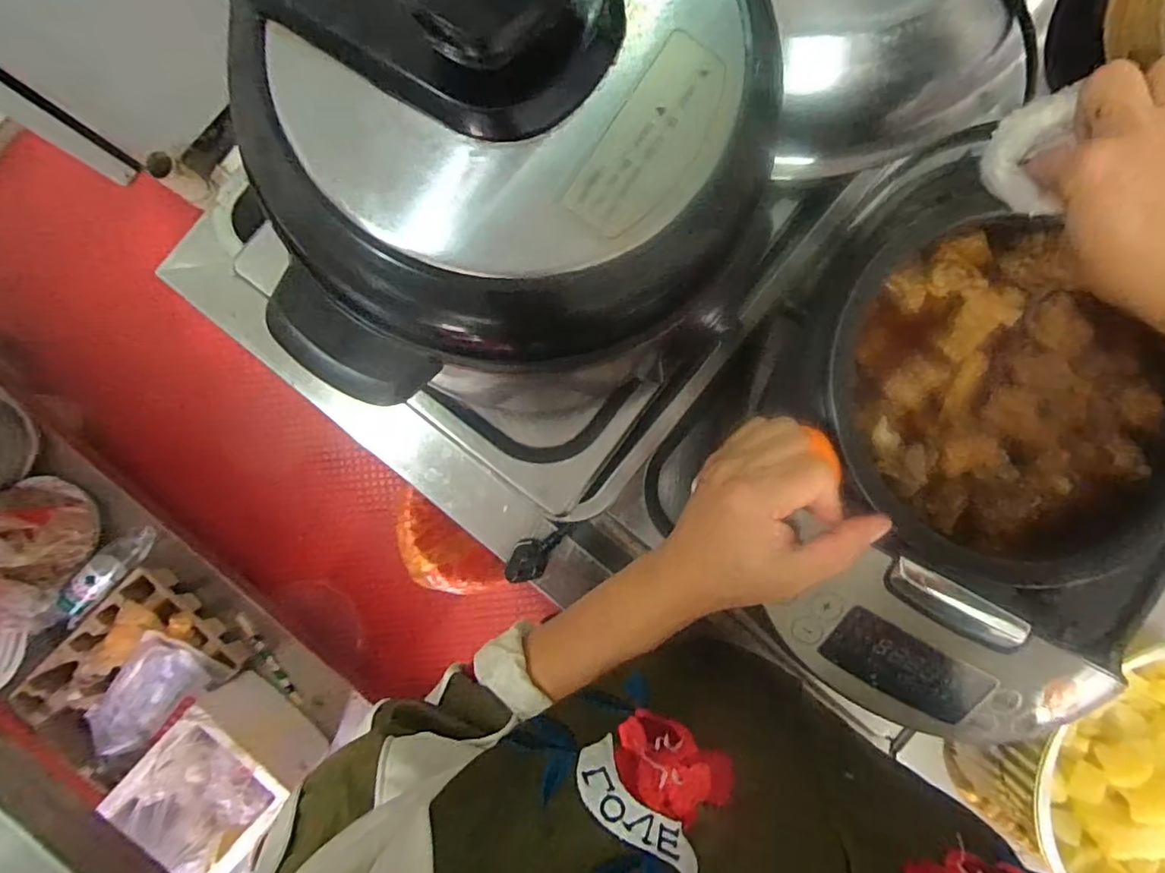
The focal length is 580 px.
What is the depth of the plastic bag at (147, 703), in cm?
97.3
